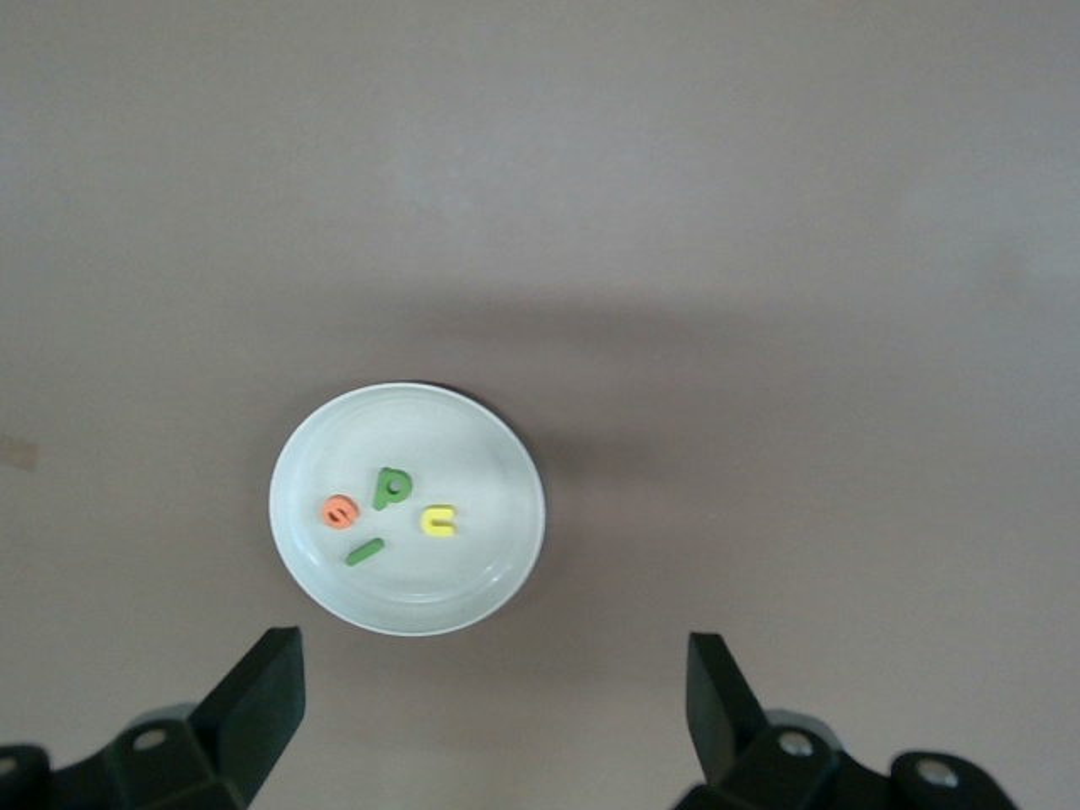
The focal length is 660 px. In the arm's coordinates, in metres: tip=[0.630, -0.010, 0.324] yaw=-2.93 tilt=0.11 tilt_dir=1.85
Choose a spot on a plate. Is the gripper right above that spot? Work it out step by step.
Plate: at (407, 493)
Where the gripper would land: (521, 392)
Offset right in the image ≈ -0.086 m
Offset up in the image ≈ -0.073 m
Image right, in the arm's axes = (cos(yaw), sin(yaw)) = (cos(-2.93), sin(-2.93)) = (-0.978, -0.210)
Image up, in the arm's axes = (-sin(yaw), cos(yaw)) = (0.210, -0.978)
Move = offset right · image right + offset up · image up = -0.086 · (-0.978, -0.210) + (-0.073) · (0.210, -0.978) = (0.069, 0.089) m
Goal = tip + move = (0.630, -0.010) + (0.069, 0.089) = (0.699, 0.079) m
Distance to move = √(0.069² + 0.089²) = 0.113 m
Lined up (within 0.02 m)? 0.113 ≥ 0.02, so no
